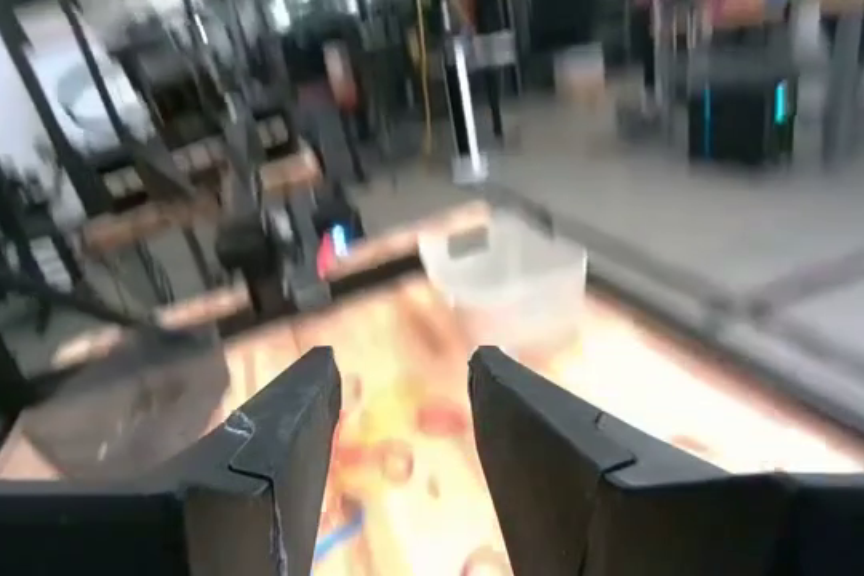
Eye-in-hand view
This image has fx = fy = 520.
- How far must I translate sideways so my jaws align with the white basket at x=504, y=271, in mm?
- Around 126 millimetres right.
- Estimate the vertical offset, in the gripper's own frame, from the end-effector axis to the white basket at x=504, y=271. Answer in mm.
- Move 107 millimetres down.
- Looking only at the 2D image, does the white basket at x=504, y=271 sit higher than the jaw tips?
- Yes.
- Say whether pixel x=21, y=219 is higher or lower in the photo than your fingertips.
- Pixel x=21, y=219 is higher in the photo.
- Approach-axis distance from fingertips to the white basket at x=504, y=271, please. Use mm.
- 373 millimetres in the pointing direction.
